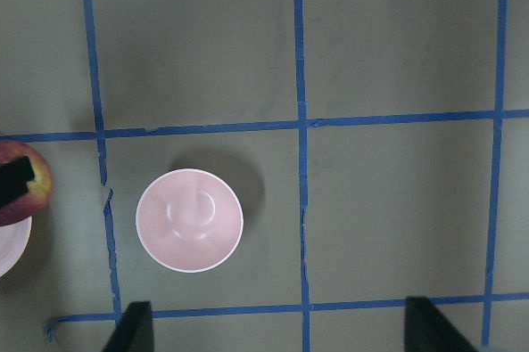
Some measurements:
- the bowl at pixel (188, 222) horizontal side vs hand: left
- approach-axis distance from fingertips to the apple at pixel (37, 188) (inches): 10.7
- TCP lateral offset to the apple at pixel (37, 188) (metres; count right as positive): -0.230
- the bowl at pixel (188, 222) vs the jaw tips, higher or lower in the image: higher
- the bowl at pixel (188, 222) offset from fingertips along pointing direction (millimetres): 347
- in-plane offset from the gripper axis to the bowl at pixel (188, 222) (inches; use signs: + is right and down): -3.3, 2.4
